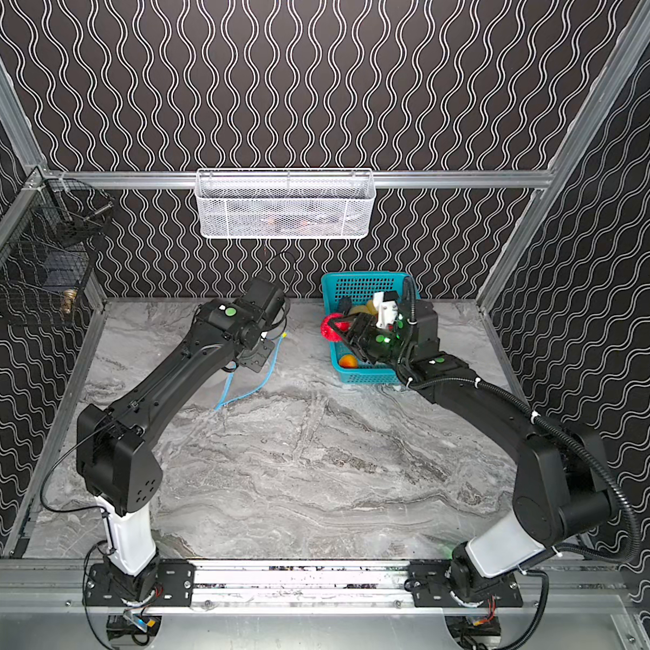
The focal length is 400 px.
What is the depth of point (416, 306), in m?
0.69
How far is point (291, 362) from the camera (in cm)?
109.6
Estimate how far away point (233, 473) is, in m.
0.90
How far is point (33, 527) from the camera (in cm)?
83.2
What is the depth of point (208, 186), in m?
0.94
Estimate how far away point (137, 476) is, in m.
0.47
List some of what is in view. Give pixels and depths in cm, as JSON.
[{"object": "clear zip top bag", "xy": [244, 381], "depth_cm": 106.1}]
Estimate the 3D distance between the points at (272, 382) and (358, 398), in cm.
22.2
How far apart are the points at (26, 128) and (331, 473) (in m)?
0.99
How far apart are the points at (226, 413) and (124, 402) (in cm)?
51.7
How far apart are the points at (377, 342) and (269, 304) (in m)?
0.23
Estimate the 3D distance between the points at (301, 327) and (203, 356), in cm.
65.7
